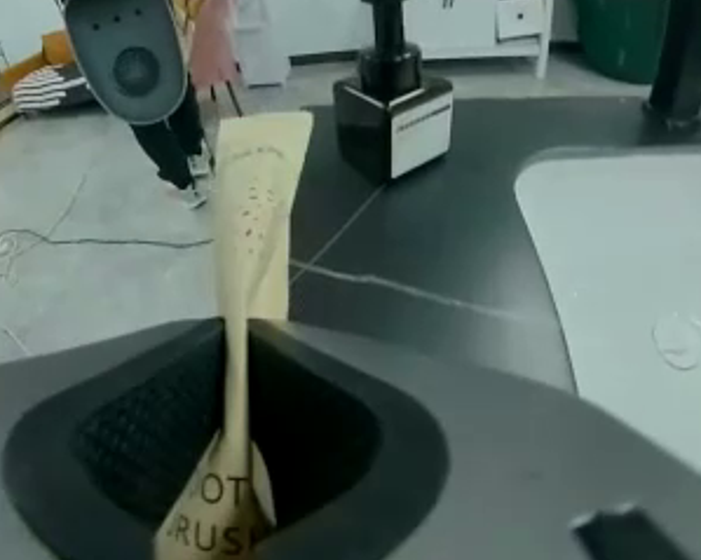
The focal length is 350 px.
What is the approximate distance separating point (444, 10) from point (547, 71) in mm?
903

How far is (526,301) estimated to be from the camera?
0.202 m

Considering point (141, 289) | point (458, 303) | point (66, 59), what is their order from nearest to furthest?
point (458, 303) → point (141, 289) → point (66, 59)

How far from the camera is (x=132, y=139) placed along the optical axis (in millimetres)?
1790

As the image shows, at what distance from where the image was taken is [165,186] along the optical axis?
1.509 metres

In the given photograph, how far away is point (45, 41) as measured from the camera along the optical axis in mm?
1881

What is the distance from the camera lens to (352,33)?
224.4 cm

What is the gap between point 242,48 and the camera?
77.89 inches

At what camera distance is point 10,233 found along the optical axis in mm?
1235

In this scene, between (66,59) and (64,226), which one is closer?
(64,226)

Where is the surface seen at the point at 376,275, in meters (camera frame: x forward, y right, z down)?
(0.211, 0.015, -0.002)

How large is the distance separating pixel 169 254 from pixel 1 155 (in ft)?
6.681

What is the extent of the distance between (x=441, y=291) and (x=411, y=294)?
1.7 centimetres

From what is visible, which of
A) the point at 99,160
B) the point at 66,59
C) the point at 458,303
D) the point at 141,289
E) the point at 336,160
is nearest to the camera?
the point at 458,303

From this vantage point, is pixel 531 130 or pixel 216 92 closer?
pixel 531 130

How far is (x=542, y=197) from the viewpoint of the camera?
25.0cm

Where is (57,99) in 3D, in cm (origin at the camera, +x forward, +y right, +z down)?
(193.3, -238.6, -133.6)

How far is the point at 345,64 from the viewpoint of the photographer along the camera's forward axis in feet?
7.846

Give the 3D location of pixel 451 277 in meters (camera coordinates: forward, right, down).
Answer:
(0.210, 0.056, 0.000)

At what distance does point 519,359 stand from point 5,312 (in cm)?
159.0

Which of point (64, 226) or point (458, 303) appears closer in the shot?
point (458, 303)

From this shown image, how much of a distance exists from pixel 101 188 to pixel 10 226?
54.6 centimetres

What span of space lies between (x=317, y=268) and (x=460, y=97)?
2176 mm
